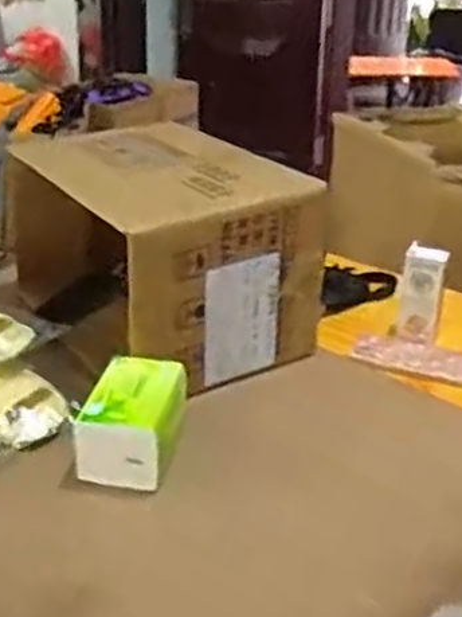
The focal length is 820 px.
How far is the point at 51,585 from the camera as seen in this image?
2.454 feet

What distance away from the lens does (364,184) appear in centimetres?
192.6

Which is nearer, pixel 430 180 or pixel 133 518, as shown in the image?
pixel 133 518

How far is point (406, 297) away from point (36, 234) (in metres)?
0.540

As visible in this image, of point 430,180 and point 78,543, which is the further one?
point 430,180

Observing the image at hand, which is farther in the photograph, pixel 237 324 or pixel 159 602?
pixel 237 324

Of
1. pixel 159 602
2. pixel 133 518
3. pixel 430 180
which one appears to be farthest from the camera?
pixel 430 180

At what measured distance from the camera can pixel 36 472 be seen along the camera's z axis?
87.2cm

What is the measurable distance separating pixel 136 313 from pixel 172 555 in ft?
0.864

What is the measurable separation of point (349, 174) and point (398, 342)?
883 mm

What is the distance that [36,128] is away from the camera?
1922mm

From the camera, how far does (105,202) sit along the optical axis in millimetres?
1203

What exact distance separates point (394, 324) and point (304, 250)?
24.7 centimetres

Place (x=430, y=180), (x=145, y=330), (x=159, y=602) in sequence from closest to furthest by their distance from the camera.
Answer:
(x=159, y=602) → (x=145, y=330) → (x=430, y=180)

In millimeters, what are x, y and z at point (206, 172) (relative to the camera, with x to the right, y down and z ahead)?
(-31, -165, 983)

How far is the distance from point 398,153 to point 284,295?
97.8 centimetres

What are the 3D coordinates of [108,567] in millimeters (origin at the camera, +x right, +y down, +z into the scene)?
(-115, 240, 770)

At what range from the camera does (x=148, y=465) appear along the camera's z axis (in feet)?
2.760

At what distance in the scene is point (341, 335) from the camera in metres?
1.162

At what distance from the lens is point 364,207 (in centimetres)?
196.1

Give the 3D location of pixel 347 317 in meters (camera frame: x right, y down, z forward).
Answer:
(0.170, 0.012, 1.235)

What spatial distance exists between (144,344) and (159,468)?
14.3 centimetres

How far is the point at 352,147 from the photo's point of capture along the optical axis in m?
1.936
